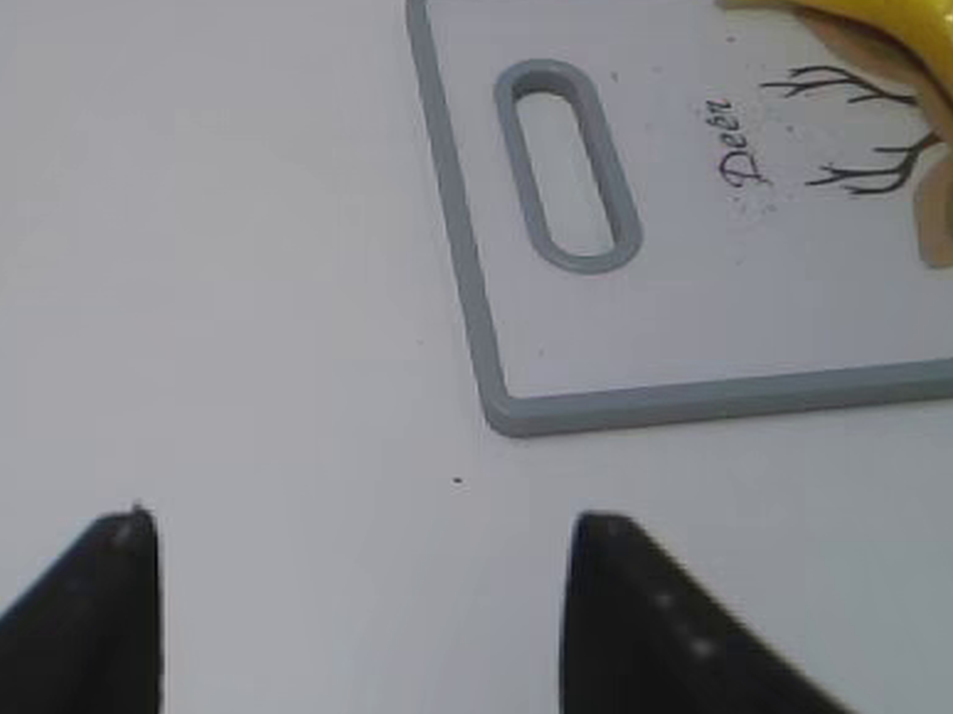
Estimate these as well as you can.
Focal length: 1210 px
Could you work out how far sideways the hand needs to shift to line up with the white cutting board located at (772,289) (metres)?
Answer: Right: 0.144 metres
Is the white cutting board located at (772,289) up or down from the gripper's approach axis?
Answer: Down
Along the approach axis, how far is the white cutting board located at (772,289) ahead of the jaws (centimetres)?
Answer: About 28.8 centimetres
